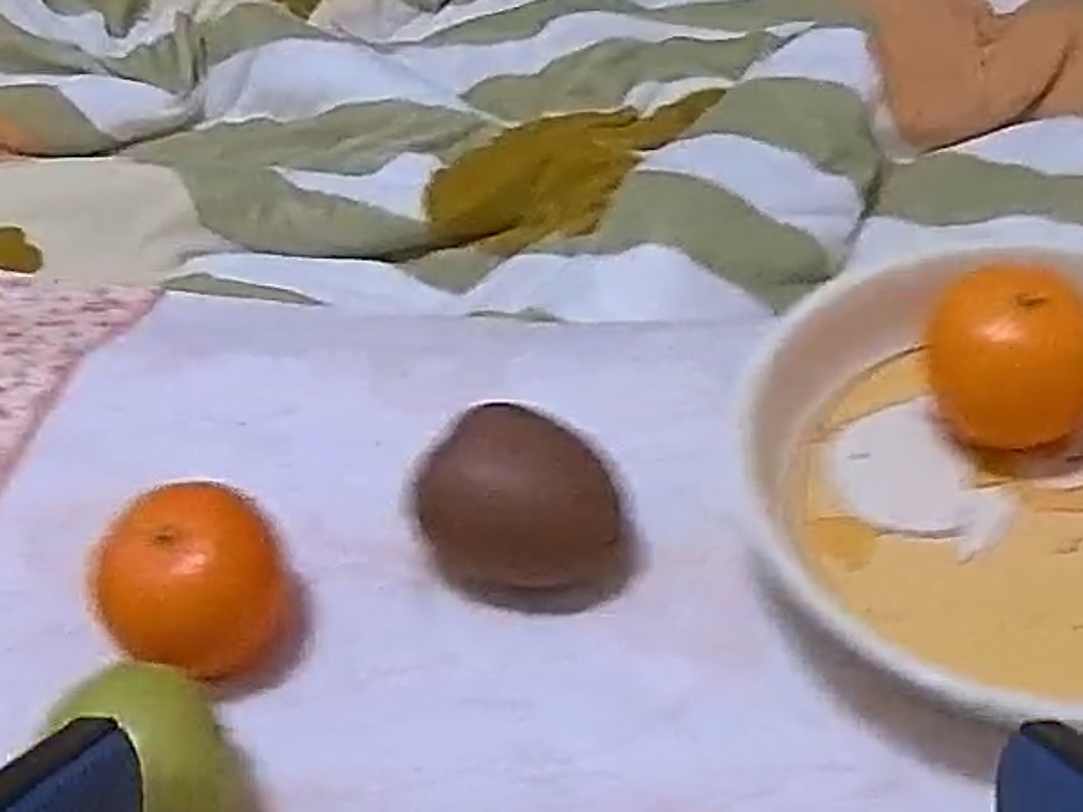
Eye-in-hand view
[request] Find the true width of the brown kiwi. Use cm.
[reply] 6.1 cm
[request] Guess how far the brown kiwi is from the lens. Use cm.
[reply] 38.0 cm
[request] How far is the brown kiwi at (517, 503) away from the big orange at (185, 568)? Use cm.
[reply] 9.5 cm
